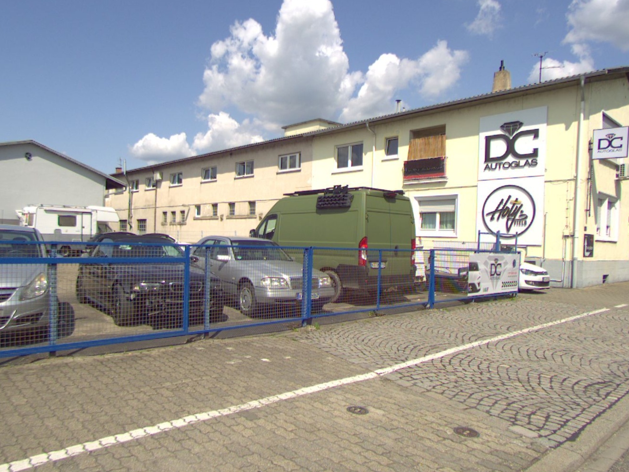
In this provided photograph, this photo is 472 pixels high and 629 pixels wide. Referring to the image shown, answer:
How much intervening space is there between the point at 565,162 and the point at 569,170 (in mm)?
322

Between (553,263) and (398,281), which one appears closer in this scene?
(398,281)

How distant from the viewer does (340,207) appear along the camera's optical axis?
1086 cm

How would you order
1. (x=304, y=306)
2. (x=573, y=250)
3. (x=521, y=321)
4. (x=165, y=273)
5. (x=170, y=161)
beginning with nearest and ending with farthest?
1. (x=165, y=273)
2. (x=304, y=306)
3. (x=521, y=321)
4. (x=573, y=250)
5. (x=170, y=161)

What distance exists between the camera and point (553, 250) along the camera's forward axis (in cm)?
1864

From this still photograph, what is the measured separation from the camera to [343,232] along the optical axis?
421 inches

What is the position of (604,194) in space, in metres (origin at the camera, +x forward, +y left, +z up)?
(19.62, -11.00, 1.53)

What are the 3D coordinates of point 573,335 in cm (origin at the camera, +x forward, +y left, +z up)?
(831, -420, -157)

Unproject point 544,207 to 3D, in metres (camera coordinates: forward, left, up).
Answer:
(18.85, -8.50, 1.01)

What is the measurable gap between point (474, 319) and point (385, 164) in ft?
49.4

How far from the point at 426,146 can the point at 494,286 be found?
34.5 ft

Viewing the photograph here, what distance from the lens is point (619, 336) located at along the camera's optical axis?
8386 mm

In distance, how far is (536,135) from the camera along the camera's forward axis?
19.1 metres

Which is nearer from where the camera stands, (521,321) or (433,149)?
(521,321)

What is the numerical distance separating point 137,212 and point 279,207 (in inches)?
1288

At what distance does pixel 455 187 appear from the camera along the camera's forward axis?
21.2 metres

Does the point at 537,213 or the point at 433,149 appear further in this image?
the point at 433,149

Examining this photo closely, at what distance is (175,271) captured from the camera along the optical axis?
581 centimetres

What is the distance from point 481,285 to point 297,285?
5.79 metres

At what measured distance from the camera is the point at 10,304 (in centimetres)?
508

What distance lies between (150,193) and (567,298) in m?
33.9

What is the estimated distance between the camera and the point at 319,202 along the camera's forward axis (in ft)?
36.5

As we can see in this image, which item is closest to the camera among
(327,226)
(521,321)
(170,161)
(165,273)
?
(165,273)
